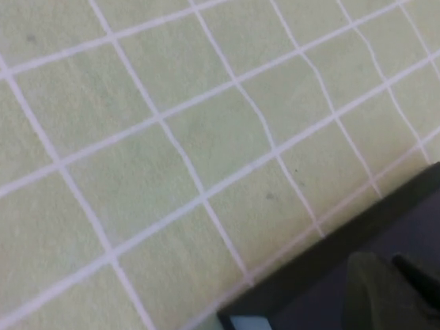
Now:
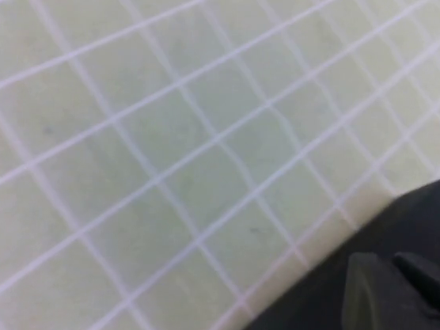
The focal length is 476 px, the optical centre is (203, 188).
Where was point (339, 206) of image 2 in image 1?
[372, 182]
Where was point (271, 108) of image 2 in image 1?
[304, 55]
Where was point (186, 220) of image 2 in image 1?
[189, 172]
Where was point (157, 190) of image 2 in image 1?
[158, 131]
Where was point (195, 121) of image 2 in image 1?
[213, 56]
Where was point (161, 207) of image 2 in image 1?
[160, 152]
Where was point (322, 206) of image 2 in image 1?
[353, 179]
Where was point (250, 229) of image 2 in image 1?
[265, 194]
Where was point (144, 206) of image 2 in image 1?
[139, 148]
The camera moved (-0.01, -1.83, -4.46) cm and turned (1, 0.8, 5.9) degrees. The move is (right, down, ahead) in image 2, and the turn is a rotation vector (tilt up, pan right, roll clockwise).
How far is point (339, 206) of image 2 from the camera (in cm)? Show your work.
In image 1: (372, 182)
Lens distortion: small
With the camera's turn undone = (372, 182) rotated by (-1, -0.8, -5.9) degrees = (363, 173)
Shift in y = 173 - 206 = -33 px
Pixels from centre = 173 - 188 = -15 px
Depth = (focal length × move down - pixels from centre × move ahead) / shift = (476 × (-1.83) - (-15) × (-4.46)) / (-33) = (-871.08 - 66.9) / (-33) = -937.98 / (-33) = 28.4 cm
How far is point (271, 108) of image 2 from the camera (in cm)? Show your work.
In image 1: (304, 55)
Lens distortion: small
With the camera's turn undone = (304, 55) rotated by (-1, -0.8, -5.9) degrees = (283, 55)
Shift in y = 55 - 108 = -53 px
Pixels from centre = 55 - 188 = -133 px
Depth = (focal length × move down - pixels from centre × move ahead) / shift = (476 × (-1.83) - (-133) × (-4.46)) / (-53) = (-871.08 - 593.18) / (-53) = -1464.26 / (-53) = 27.6 cm
